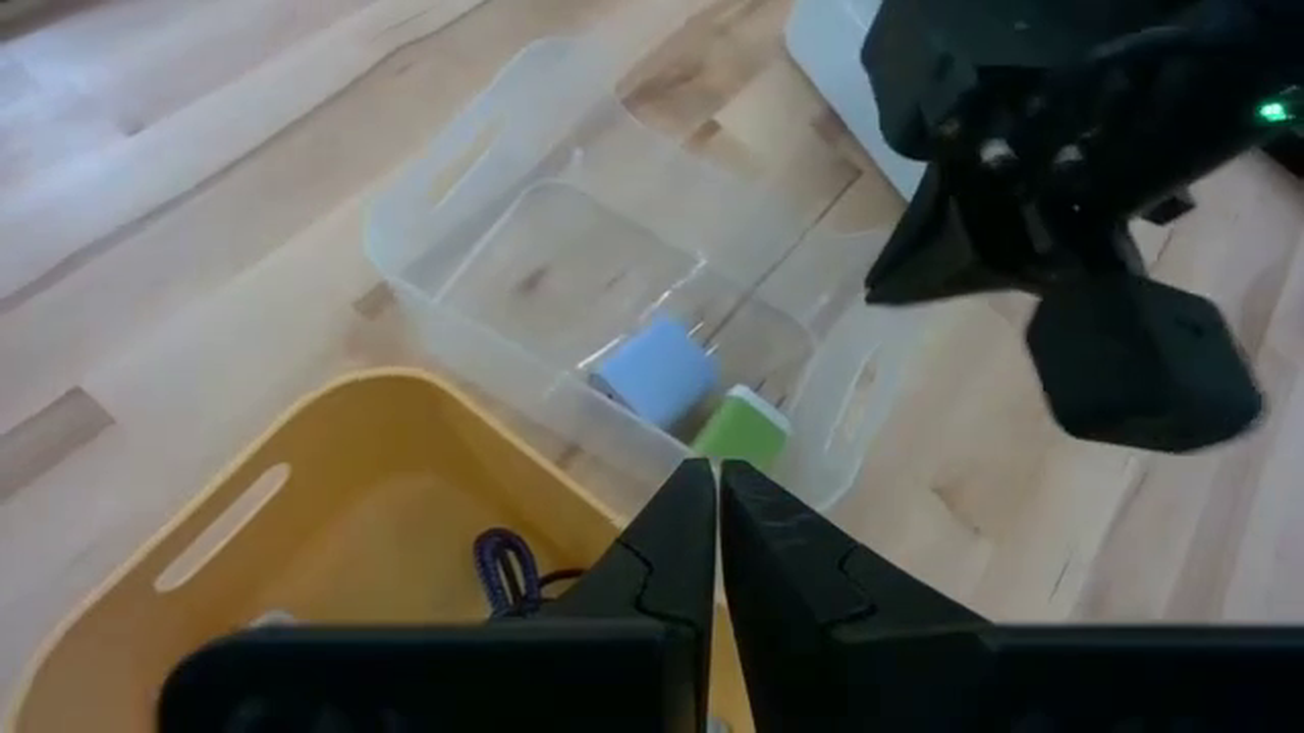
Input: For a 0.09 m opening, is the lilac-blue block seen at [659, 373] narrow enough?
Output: yes
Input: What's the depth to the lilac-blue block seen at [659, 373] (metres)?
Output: 0.289 m
